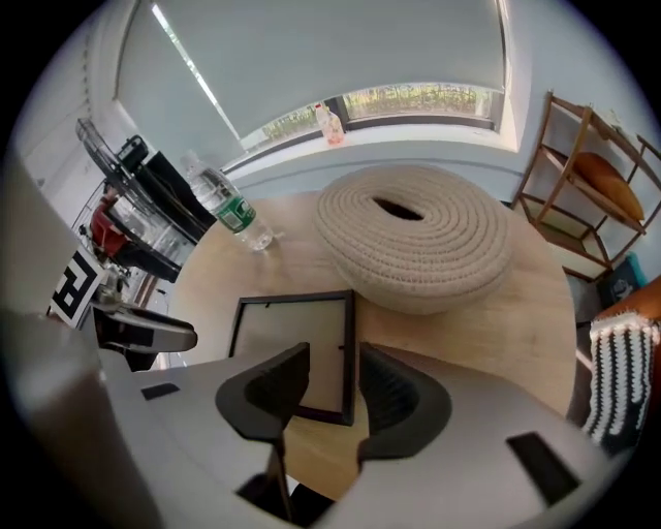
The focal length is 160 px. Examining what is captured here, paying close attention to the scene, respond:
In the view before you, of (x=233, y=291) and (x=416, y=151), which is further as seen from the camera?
(x=416, y=151)

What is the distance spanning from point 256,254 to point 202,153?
7.256 feet

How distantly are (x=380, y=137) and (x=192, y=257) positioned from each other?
1098mm

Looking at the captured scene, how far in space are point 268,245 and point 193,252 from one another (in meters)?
0.495

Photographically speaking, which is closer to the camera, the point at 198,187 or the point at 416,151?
the point at 198,187

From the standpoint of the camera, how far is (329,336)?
202 mm

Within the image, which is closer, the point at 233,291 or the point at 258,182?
the point at 233,291

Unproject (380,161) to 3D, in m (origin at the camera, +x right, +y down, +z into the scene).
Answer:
(0.271, -0.573, 0.775)

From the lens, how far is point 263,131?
1055mm

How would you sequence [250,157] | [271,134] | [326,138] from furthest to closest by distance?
[250,157]
[271,134]
[326,138]

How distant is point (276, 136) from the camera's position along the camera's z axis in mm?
1135

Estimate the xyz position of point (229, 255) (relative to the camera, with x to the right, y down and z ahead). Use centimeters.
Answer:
(-29.9, -2.2, 41.1)

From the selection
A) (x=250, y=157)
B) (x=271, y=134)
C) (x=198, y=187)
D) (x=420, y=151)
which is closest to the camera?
(x=198, y=187)

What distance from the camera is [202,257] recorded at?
1.602 feet

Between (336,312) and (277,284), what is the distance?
0.435 ft

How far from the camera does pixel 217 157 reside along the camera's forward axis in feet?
4.631

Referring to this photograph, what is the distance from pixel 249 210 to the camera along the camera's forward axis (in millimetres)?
300

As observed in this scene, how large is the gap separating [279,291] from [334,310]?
0.115 metres

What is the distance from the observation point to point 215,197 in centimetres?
23.9

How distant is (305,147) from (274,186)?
43.6cm

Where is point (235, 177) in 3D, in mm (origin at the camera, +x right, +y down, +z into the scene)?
(-970, -868, 1320)

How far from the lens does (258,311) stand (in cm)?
26.4

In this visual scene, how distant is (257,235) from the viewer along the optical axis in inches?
12.91
